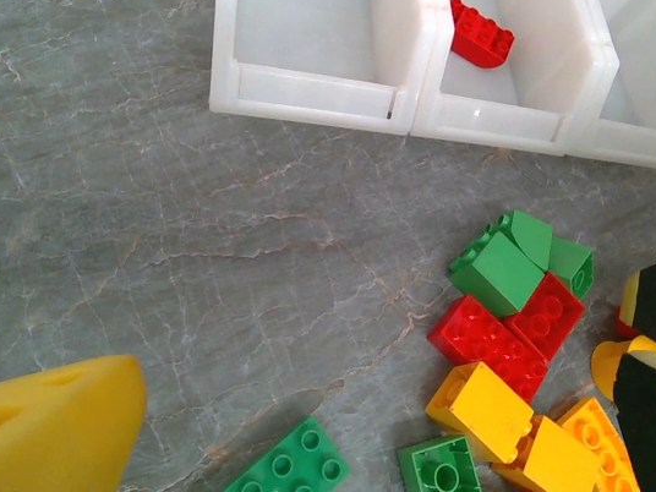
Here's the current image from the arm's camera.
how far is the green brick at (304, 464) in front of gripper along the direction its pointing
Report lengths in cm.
Approx. 7.4 cm.
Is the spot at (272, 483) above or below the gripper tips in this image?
Below.
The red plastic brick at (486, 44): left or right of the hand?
Right.
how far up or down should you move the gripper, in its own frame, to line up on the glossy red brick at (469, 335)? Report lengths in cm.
11.3 cm down.
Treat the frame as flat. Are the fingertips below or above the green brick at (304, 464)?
Above.
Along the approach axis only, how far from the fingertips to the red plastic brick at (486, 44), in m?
Approx. 0.315 m.
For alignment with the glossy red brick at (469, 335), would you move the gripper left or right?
Right.
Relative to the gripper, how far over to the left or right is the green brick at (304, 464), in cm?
3.2 cm left.
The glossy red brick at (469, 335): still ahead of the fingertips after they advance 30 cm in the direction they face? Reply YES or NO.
NO.
